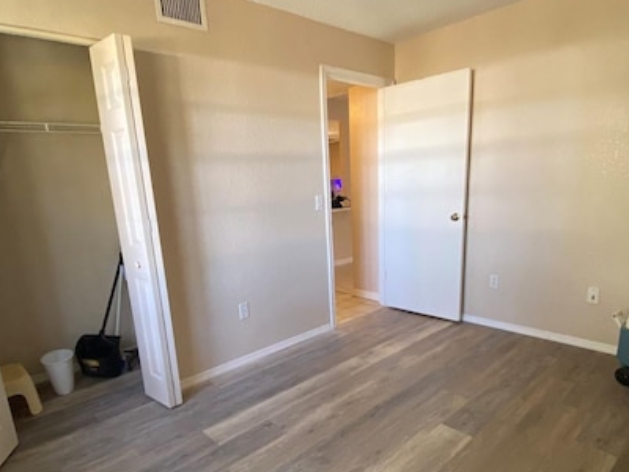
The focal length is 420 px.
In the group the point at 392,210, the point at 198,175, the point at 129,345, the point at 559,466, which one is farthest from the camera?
the point at 392,210

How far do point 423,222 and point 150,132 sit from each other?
90.4 inches

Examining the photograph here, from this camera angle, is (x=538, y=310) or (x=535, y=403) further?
(x=538, y=310)

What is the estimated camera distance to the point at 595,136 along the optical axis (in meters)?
2.80

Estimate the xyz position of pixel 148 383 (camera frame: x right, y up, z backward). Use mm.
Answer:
(-1037, -933, -2543)

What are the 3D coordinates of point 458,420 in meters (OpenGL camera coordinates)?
(0.78, -1.01, -2.13)

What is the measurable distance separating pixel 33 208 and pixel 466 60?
11.0ft

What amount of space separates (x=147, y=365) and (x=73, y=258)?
3.56 ft

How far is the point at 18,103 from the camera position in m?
2.84

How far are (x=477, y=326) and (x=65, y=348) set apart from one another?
10.7 ft

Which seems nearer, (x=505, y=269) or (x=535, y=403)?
(x=535, y=403)

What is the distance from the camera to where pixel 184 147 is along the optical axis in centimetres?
266

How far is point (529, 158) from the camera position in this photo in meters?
3.10

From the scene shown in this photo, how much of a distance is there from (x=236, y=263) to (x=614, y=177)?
102 inches

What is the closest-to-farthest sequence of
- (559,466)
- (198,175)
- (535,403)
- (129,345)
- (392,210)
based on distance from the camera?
1. (559,466)
2. (535,403)
3. (198,175)
4. (129,345)
5. (392,210)

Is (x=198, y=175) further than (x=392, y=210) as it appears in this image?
No

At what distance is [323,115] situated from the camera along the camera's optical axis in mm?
3354

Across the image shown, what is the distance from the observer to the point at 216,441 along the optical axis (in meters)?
2.08

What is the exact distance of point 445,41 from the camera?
139 inches

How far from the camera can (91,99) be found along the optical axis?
3.12 meters

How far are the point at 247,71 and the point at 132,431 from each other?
233cm

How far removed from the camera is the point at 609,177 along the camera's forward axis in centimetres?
276

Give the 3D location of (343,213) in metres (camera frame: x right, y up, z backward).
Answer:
(0.45, 0.30, -6.32)
